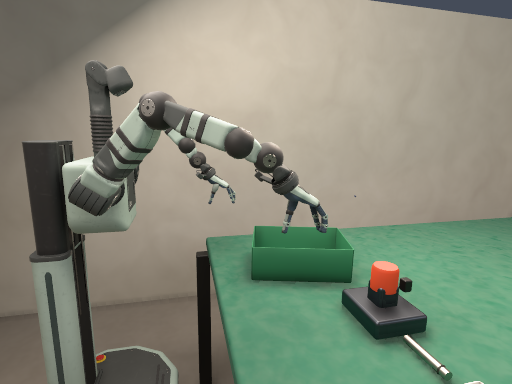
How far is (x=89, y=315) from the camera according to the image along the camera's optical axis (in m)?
1.126

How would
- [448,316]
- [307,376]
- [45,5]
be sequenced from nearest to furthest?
1. [307,376]
2. [448,316]
3. [45,5]

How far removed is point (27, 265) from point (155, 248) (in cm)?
81.3

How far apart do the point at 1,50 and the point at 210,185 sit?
4.752ft

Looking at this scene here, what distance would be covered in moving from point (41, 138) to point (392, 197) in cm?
262.6

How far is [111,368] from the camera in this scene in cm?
125.8

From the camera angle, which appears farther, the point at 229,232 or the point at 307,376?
the point at 229,232

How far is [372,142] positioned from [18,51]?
8.070ft

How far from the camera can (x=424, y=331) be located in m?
0.751

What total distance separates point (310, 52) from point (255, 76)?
44.6cm

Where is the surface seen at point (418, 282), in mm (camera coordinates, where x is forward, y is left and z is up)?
(1014, -555, -309)

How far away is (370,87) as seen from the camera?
230.4cm

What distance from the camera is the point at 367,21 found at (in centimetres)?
219.9

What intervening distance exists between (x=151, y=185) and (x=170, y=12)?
112.3cm

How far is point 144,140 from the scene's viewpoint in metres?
0.717

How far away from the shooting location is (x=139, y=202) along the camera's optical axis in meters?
2.064

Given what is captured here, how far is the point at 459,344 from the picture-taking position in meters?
0.714

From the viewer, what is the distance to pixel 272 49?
207.8 cm

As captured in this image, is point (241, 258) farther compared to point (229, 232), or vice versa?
point (229, 232)

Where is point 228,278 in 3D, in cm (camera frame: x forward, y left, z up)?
(102.3, 9.5, -29.8)

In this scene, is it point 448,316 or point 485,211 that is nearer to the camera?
point 448,316

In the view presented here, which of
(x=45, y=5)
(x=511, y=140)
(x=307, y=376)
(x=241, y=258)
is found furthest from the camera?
(x=511, y=140)

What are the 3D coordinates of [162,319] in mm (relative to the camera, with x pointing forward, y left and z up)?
(1993, 627, -855)
